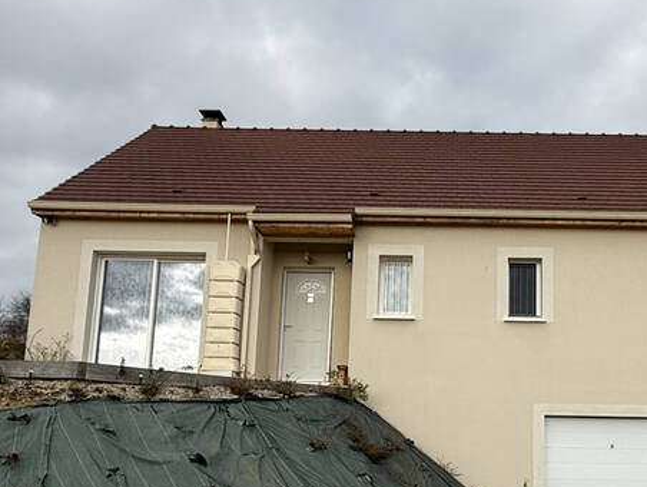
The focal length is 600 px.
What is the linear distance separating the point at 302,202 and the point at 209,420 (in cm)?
471

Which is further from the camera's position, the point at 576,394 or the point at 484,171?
the point at 484,171

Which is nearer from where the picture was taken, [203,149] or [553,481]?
[553,481]

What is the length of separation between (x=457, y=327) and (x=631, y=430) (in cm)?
321

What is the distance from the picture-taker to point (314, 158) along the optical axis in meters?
12.3

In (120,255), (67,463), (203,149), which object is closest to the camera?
(67,463)

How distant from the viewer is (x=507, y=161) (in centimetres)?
1148

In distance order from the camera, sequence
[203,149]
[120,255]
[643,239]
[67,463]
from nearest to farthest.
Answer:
[67,463] < [643,239] < [120,255] < [203,149]

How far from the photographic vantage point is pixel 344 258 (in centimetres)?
1075

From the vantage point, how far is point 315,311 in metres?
10.7

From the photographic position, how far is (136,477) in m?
5.86

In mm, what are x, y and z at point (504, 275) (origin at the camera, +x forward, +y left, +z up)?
(9355, -2973, -525)

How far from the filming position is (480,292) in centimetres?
936

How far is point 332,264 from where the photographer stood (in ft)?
35.5

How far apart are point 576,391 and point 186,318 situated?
6.42 metres

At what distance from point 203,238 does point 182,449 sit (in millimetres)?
4801

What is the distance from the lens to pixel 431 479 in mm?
7599

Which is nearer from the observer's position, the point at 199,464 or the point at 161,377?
the point at 199,464

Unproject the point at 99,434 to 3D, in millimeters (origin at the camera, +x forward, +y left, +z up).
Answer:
(6268, 2133, -1940)

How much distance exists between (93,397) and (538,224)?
6808 mm

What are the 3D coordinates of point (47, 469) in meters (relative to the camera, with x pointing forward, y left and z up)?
(5.72, 2.39, -2.07)

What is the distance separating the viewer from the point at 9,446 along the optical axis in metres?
5.93

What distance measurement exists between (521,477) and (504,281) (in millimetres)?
3129
